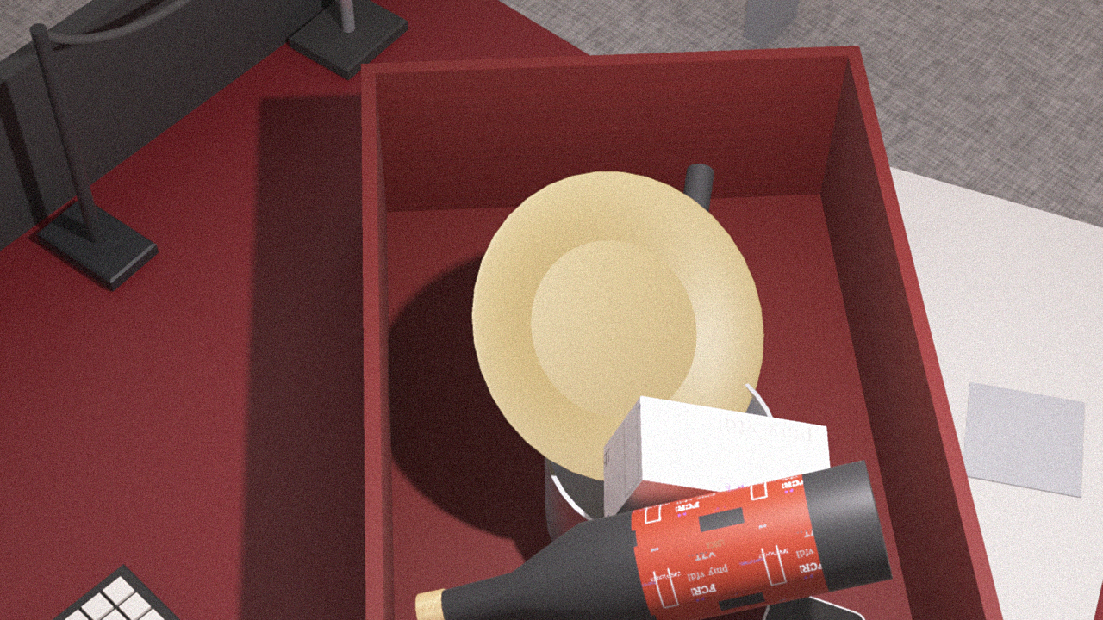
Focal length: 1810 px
Give the depth of the plate located at (612, 313) relative to the camera. Report lengths in metres. Digits only.

1.32

Find how much deeper the spot at pixel (586, 39) is than the tile located at (1024, 439) in this image. Report lengths in metres. Digits only.

1.38

Relative to the camera, is the spot at pixel (859, 180) nearer than the bottle located at (693, 556)? (yes/no)

no

The spot at pixel (720, 271): more than 2.5 metres from the lens or not? (yes/no)

no

Which one's further back, the spot at pixel (1047, 461) or the spot at pixel (1102, 23)?

spot at pixel (1102, 23)

Depth estimate for the spot at pixel (745, 186), please. Report lengths in metres. Digits only.

1.57

Need depth of the spot at pixel (596, 616) from the camera. Report lengths in metres. Digits only.

1.13

Please determine how far apart the bottle located at (693, 556) and the plate located at (612, 313) are. Report lengths in metres. Digits only.

0.26

